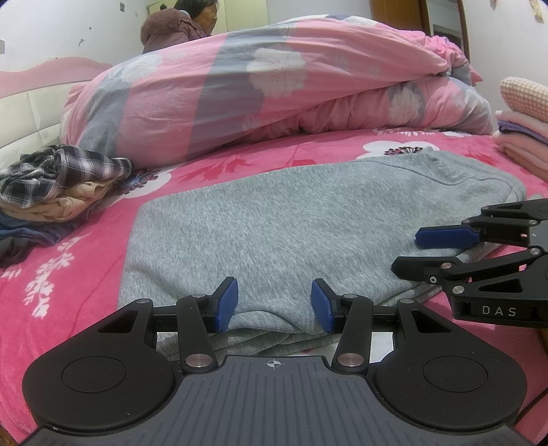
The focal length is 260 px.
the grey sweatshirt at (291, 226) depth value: 23 cm
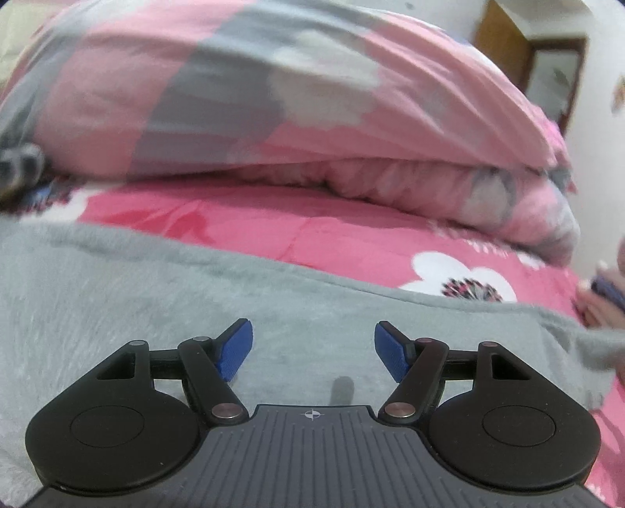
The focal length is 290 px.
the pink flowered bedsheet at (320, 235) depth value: 36 cm
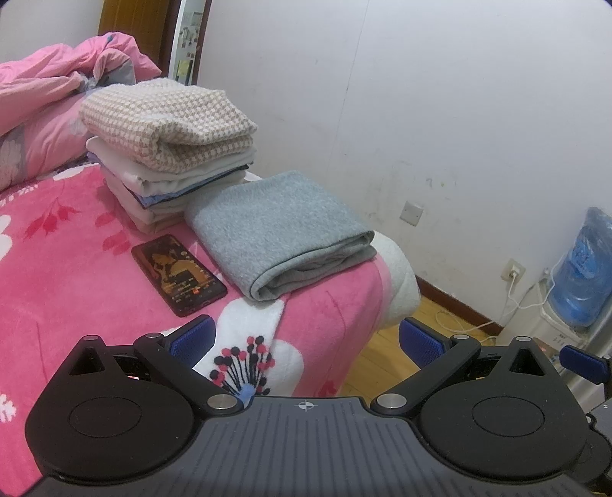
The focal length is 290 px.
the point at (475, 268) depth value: 113 cm
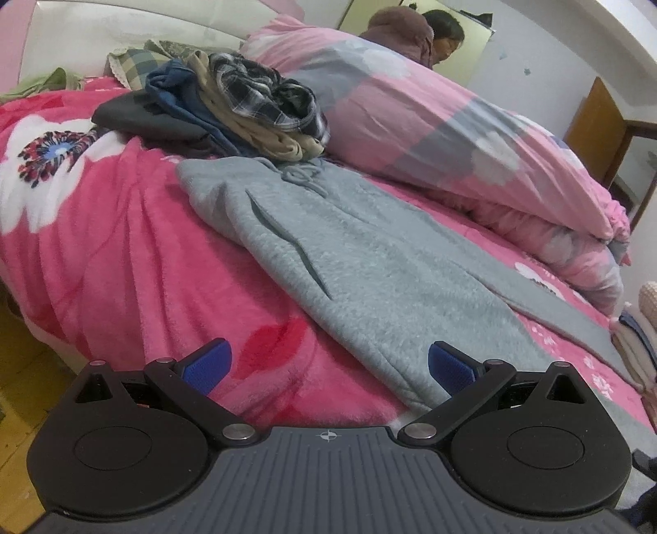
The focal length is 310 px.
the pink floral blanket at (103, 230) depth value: 19 cm
